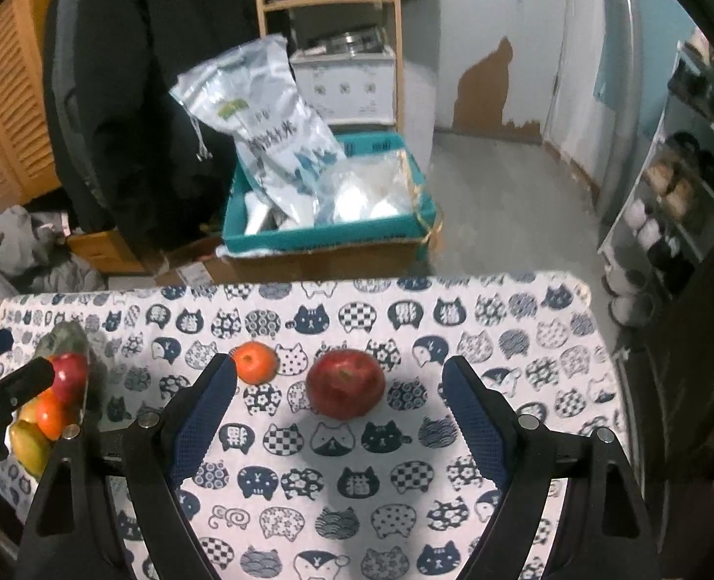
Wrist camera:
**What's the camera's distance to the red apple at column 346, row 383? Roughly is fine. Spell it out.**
twenty-five centimetres

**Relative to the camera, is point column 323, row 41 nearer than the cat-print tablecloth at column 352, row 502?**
no

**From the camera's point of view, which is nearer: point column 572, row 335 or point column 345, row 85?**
point column 572, row 335

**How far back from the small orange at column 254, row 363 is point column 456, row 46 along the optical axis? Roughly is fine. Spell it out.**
seventy-four centimetres

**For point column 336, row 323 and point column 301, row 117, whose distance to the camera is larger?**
point column 301, row 117

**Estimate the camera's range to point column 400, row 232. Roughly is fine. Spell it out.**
forty-eight centimetres

